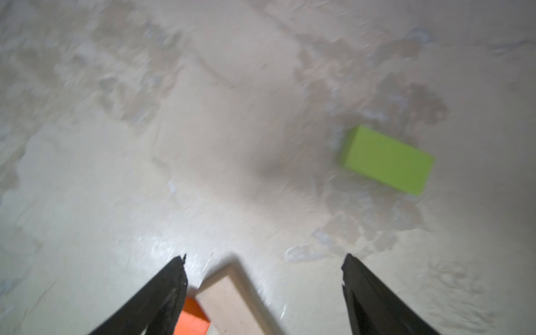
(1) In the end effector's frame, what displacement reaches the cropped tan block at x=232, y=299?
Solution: 2.7 centimeters left, 6.5 centimeters down, 2.6 centimeters forward
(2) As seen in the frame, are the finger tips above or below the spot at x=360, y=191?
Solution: below
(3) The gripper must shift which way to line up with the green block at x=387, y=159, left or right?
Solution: right
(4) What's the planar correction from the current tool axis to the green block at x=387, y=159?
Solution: 8.8 centimeters right, 3.1 centimeters up
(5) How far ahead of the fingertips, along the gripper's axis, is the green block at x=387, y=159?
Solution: 6.2 centimeters
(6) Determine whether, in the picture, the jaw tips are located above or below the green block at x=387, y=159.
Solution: below
